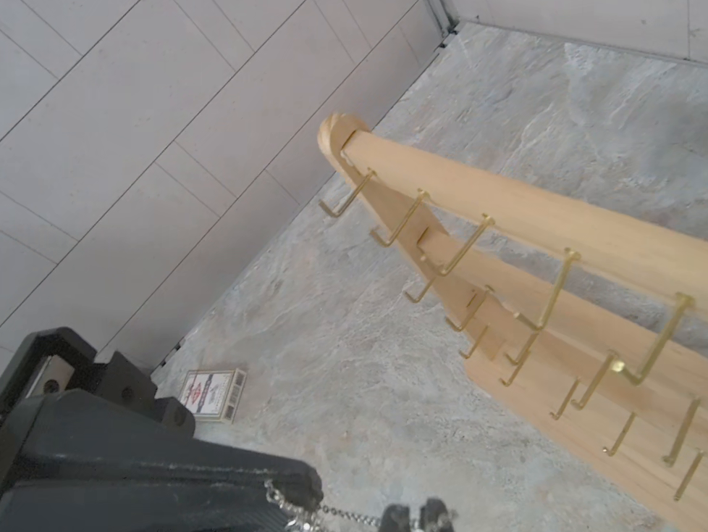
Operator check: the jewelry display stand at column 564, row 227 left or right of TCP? Right.
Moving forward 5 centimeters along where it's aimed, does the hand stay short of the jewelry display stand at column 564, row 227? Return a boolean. True
